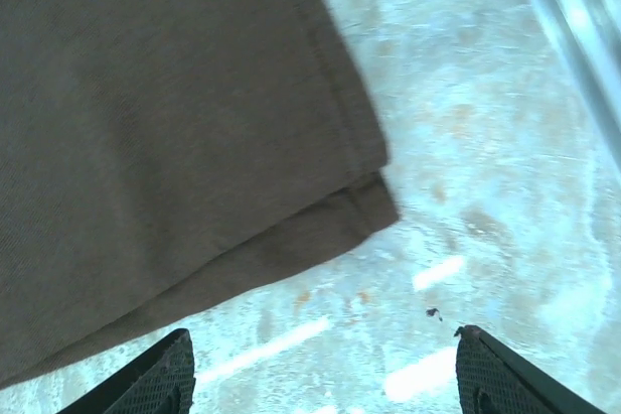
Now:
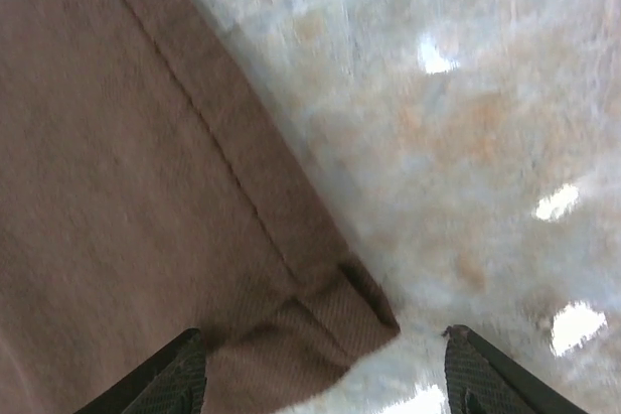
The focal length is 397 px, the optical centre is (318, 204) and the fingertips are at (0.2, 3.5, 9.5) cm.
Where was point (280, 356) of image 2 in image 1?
[328, 224]
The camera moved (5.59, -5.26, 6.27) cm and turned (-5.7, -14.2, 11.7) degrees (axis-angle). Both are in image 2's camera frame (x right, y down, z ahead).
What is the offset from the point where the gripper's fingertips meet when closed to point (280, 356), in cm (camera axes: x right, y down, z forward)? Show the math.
Match in image 1: (328, 224)
Lens distortion: small
Without the rotation = (328, 224) rotated by (5.7, 14.2, -11.7) degrees = (428, 172)
Disparity in y = 172 - 356 = -184 px
Pixels from centre = 172 - 204 = -32 px
Depth = (focal length × move down - pixels from centre × move ahead) / disparity = (397 × (-5.26) - (-32) × 6.27) / (-184) = (-2088.22 - (-200.64)) / (-184) = -1887.58 / (-184) = 10.3 cm
Right of the camera = (x - centre x) × depth / focal length = (280 - 318) × 10.3 / 397 = -1.0 cm
Down from the camera = (y - centre y) × depth / focal length = (356 - 204) × 10.3 / 397 = 3.9 cm
Offset = (right, down, depth) - fingertips = (-1.0, 3.9, 10.3) - (0.2, 3.5, 9.5) = (-1.2, 0.4, 0.8) cm
Between the fingers? maybe
